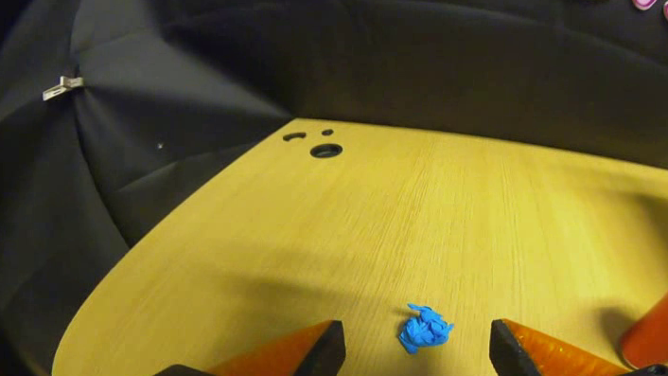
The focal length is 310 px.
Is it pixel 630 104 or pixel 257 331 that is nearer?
pixel 257 331

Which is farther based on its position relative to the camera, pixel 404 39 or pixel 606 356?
pixel 404 39

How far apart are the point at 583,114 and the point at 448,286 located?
1.353 ft

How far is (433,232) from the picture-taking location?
1.010 ft

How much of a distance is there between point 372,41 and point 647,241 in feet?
1.73

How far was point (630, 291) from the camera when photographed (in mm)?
179

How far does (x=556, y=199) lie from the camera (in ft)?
1.08

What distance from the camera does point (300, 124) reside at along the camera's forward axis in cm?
61.5

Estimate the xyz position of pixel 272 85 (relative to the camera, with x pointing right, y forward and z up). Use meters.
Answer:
(-0.127, 0.552, 0.220)

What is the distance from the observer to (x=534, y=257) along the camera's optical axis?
254 mm

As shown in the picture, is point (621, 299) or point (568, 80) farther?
point (568, 80)

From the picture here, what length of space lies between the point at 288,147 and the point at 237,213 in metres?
0.20

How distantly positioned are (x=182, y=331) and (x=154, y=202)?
50.0 centimetres

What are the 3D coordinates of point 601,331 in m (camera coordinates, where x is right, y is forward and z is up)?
(0.223, 0.158, -0.148)

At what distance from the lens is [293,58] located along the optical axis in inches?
19.29

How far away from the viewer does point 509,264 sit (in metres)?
0.25

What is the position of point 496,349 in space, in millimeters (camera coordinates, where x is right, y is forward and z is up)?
(75, 115, -94)

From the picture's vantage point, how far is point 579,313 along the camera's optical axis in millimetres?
182

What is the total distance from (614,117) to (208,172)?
32.31 inches

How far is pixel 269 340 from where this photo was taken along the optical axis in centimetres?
21.4

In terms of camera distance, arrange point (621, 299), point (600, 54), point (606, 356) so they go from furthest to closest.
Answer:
point (600, 54) → point (621, 299) → point (606, 356)

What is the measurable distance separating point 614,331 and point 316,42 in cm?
59.0

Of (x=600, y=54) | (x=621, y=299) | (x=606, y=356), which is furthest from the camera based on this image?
(x=600, y=54)
